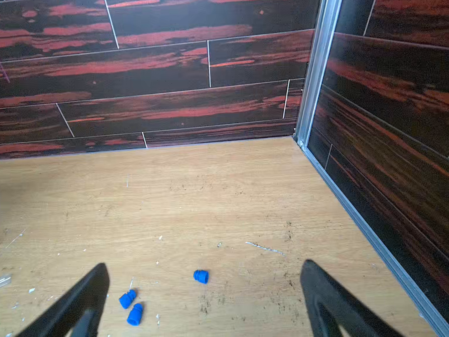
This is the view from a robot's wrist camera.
Q: how far to the single stopper at pixel (x=200, y=277) from gripper tips in each direction
a: left by 1 millimetre; down by 189 millimetres; forward by 127 millimetres
b: left by 1 millimetre; up by 189 millimetres; forward by 127 millimetres
A: a
